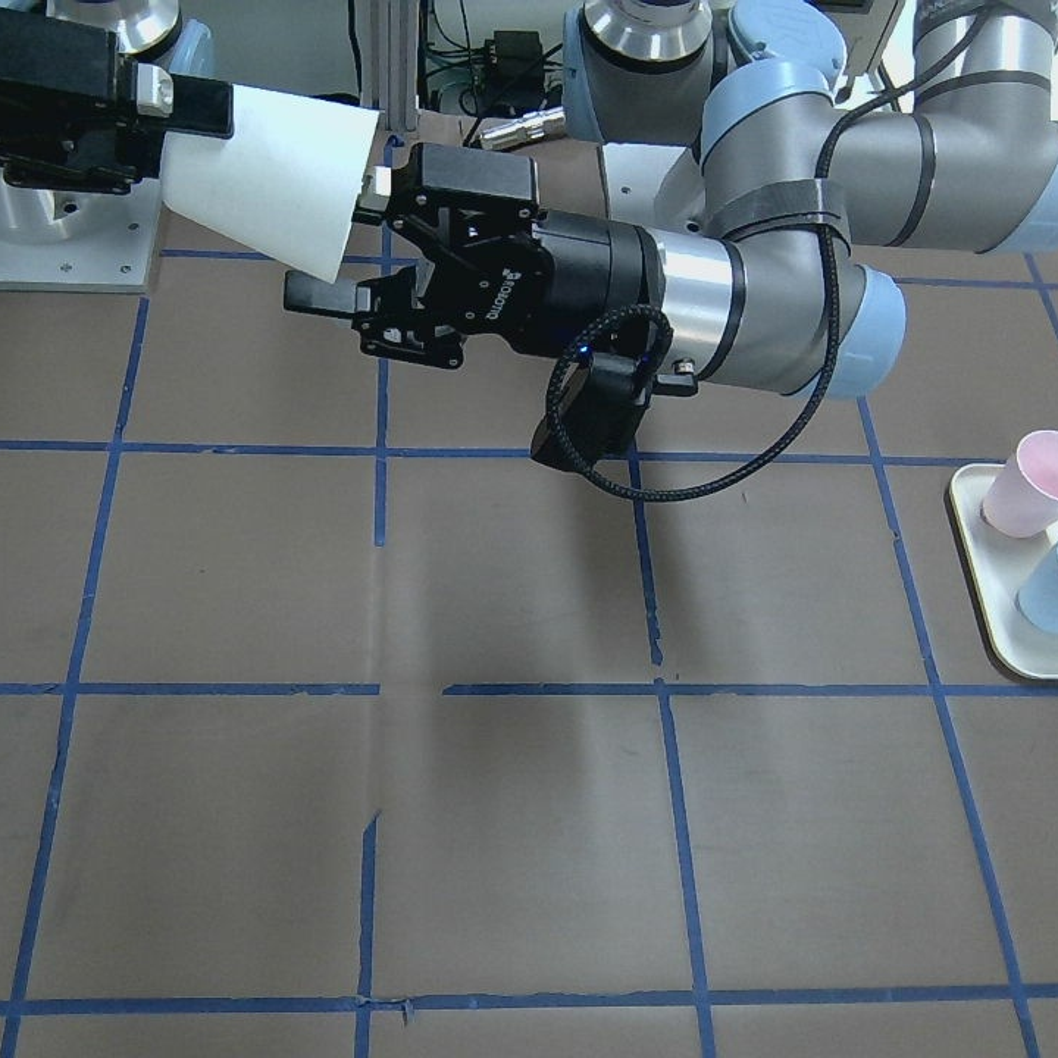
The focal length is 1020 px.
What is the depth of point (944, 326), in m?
1.08
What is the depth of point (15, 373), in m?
0.99
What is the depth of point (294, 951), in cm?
74.6
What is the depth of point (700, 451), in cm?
98.9
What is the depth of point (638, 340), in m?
0.53
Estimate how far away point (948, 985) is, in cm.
75.8
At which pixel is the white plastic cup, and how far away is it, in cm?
(287, 180), 43.9 cm
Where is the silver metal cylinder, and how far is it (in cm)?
(532, 127), 117.7 cm
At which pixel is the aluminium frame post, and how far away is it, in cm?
(388, 27), 108.5 cm
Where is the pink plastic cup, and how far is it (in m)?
(1049, 475), 0.939 m
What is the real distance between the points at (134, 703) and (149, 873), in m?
0.14
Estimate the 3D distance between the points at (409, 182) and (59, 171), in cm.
16.2
